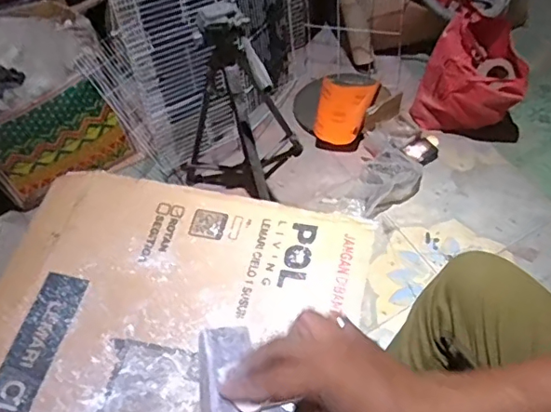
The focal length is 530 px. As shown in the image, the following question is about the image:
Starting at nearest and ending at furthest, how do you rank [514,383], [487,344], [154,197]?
[514,383] < [487,344] < [154,197]

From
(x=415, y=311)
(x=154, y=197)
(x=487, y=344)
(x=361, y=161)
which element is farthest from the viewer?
(x=361, y=161)

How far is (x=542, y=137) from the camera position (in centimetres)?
147.2

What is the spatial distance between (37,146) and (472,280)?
1.099 meters

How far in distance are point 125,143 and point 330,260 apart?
86.9cm

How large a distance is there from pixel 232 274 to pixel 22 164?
0.791m

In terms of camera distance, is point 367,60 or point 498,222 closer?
point 498,222

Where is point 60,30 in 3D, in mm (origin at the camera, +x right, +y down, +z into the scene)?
(-482, -394, 1328)

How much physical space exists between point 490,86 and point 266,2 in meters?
0.599

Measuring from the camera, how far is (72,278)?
0.799 meters

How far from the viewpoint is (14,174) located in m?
1.355

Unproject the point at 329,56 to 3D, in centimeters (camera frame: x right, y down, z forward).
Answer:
(17.3, -45.3, 167.6)

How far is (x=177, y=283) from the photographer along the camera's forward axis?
798mm

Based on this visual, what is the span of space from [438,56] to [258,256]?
83.4 cm

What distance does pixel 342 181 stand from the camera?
142.6cm

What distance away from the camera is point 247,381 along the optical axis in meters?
0.375

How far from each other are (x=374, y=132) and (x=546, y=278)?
1.917ft

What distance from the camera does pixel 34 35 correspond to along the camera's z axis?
1.348 m

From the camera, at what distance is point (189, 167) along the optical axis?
1.444 meters

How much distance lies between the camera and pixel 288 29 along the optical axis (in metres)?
1.551

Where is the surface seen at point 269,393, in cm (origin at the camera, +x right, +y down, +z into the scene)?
(-0.4, 13.5, 36.5)

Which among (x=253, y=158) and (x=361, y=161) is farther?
(x=361, y=161)

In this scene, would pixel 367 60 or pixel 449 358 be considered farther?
pixel 367 60
